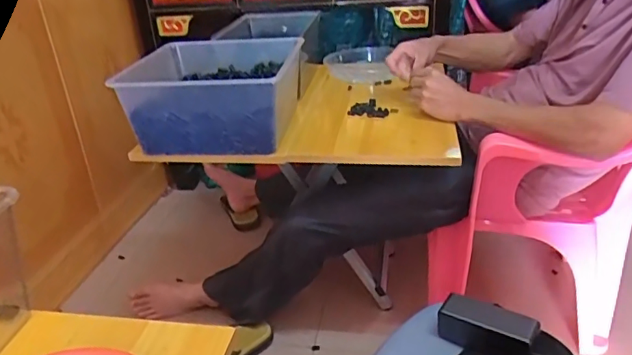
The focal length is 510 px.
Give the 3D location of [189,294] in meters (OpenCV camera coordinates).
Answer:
(-0.308, 0.285, 1.227)

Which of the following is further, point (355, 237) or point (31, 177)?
point (31, 177)

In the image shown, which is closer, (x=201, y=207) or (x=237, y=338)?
(x=237, y=338)

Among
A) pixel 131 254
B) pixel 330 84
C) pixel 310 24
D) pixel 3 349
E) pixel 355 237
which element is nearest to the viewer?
pixel 3 349

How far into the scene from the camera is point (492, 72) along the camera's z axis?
4.034ft

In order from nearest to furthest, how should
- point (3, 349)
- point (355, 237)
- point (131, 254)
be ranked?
point (3, 349)
point (355, 237)
point (131, 254)

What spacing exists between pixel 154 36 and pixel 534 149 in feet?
3.964

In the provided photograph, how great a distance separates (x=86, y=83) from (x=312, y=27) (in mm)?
630

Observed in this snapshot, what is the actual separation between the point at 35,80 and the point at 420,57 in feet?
3.021

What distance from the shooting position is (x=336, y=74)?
1293mm

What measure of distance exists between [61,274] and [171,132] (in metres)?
0.791

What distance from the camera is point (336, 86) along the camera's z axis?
1.180m

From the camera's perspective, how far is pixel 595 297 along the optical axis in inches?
42.55

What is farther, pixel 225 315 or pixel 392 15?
pixel 392 15

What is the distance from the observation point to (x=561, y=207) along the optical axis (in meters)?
1.025

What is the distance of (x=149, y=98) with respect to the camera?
84.8cm

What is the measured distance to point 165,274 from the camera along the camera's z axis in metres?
1.538

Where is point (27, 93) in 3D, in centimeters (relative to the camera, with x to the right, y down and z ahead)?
(-70.0, -20.5, 122.6)

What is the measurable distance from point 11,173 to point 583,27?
4.162ft

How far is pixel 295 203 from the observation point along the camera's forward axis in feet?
3.118

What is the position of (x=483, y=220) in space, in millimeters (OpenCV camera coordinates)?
(333, 85, 1007)

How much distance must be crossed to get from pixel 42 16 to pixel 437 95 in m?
0.930

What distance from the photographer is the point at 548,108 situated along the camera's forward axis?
849 millimetres
